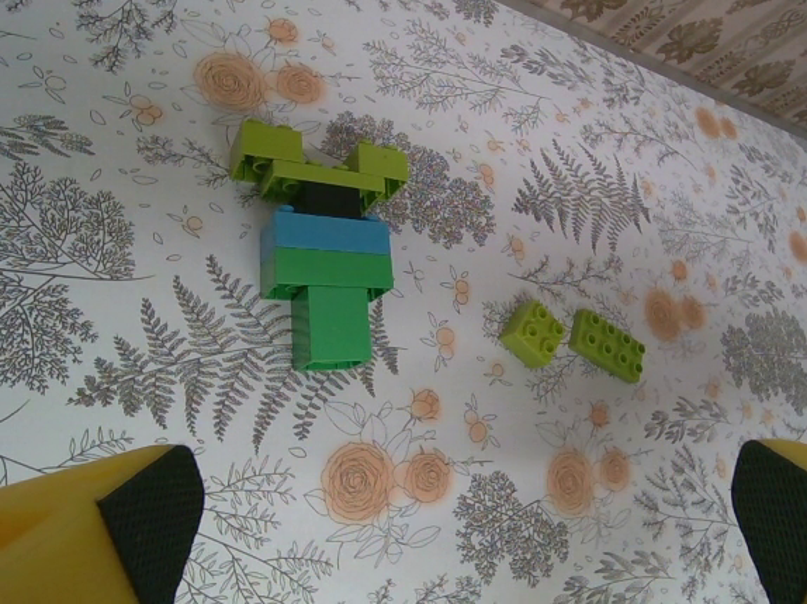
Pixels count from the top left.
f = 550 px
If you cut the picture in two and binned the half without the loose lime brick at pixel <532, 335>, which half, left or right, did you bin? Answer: Left.
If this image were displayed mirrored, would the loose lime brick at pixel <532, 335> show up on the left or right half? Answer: Left.
